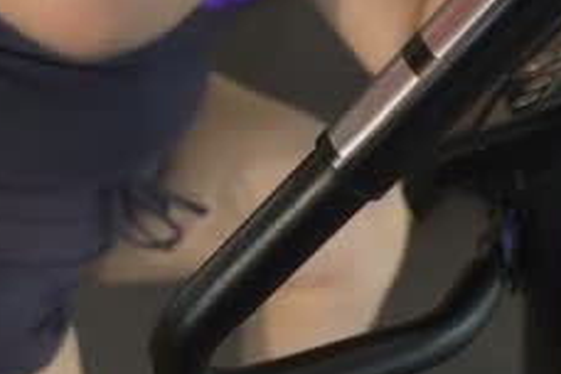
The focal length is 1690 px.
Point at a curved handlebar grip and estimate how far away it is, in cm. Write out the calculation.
Pixel: (262, 279)
Edge pixels: (153, 345), (503, 274)
Apparent span = √((503 - 153)² + (345 - 274)²) = 357 px
Real span ≈ 23.6 cm
Distance = focal length · real span / apparent span = 1690 · 23.6 / 357 = 111.7 cm
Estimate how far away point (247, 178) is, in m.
1.637
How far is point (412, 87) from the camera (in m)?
1.025
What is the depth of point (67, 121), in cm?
145.1
